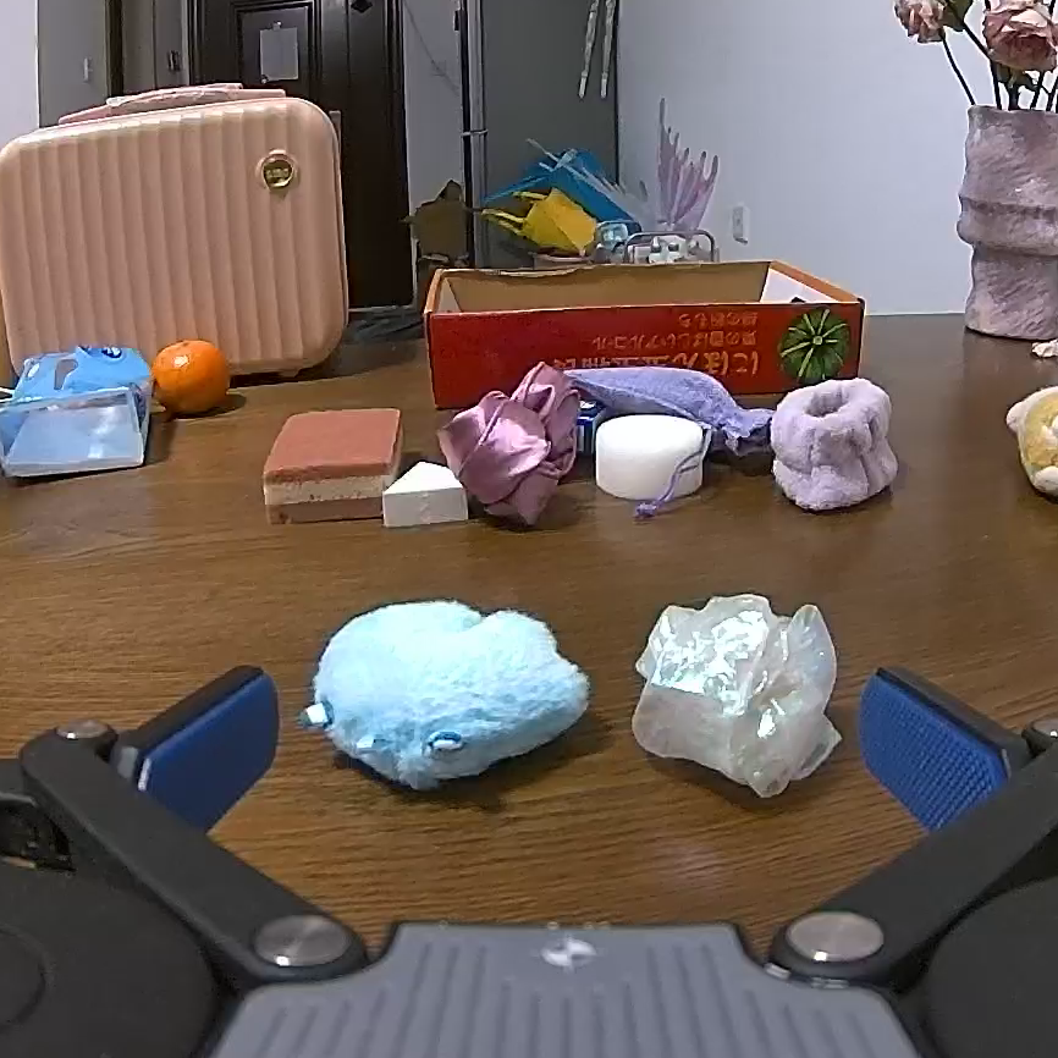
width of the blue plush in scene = 0.086 meters
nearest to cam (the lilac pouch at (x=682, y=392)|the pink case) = the lilac pouch
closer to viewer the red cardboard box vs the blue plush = the blue plush
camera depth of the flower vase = 0.802 meters
